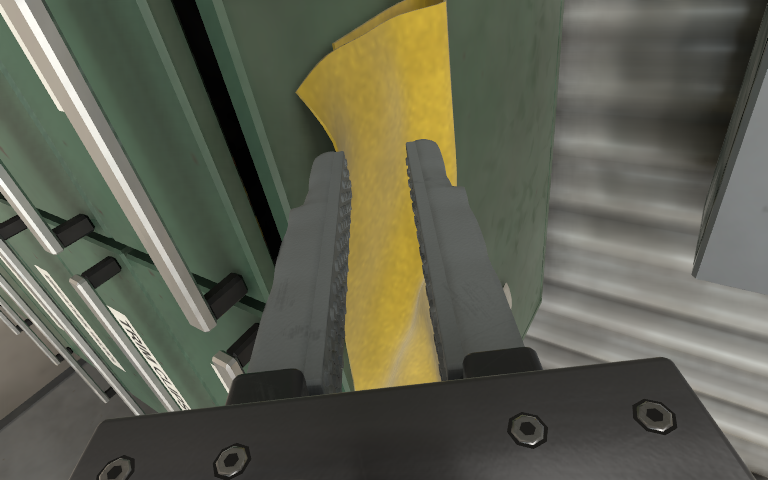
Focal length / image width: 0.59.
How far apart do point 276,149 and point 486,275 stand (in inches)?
4.16

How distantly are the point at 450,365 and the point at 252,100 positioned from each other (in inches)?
4.70

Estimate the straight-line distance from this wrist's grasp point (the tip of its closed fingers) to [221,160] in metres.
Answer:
0.060

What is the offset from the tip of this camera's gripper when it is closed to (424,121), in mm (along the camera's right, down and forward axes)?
(23, -34, 69)

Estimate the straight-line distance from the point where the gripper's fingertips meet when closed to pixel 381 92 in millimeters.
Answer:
57

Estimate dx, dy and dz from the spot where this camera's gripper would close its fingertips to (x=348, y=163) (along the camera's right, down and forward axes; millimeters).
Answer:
(-13, -7, 34)

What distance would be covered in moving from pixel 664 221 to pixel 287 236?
54.2cm

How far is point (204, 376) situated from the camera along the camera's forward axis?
1.170ft

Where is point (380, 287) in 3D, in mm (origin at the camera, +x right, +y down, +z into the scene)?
(-2, 26, 252)

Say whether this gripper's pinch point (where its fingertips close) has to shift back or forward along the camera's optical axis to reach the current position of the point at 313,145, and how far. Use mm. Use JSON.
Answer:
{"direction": "forward", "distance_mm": 21}

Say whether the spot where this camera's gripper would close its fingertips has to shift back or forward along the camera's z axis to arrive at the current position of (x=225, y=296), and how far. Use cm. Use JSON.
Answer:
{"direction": "forward", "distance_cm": 3.7}

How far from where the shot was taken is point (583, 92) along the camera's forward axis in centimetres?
48.9

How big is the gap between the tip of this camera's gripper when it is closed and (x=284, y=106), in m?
0.042

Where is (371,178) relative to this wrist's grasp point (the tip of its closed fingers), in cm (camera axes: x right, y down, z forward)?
(-0.4, -0.3, 5.5)

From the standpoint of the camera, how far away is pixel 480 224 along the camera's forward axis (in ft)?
1.233

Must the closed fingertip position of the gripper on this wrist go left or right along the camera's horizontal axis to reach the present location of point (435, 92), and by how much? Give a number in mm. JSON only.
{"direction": "right", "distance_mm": 28}

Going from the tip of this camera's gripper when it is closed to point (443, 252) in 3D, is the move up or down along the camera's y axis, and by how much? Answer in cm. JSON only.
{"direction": "down", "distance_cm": 2.9}

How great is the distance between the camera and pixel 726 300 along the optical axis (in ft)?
1.786

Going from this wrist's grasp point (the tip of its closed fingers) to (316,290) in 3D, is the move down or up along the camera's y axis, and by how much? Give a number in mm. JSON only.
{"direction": "down", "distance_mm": 37}

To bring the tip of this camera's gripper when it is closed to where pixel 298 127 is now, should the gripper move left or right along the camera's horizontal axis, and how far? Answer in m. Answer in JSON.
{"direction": "left", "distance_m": 0.031}
